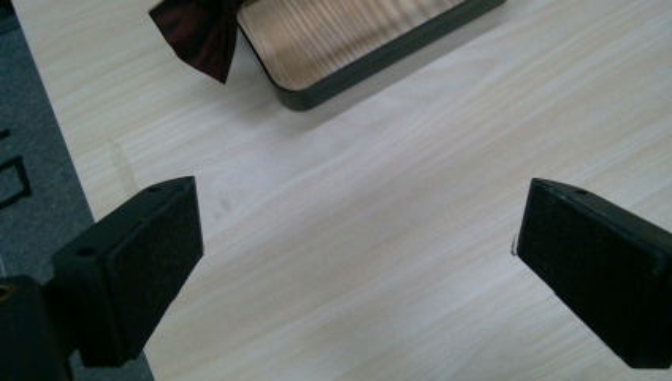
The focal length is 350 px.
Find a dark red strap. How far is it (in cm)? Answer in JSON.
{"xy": [197, 23], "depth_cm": 20.0}
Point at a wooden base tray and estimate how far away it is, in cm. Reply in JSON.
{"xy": [325, 43], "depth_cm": 24.5}
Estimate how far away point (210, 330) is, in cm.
21.4
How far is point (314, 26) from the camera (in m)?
0.249
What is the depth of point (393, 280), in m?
0.218
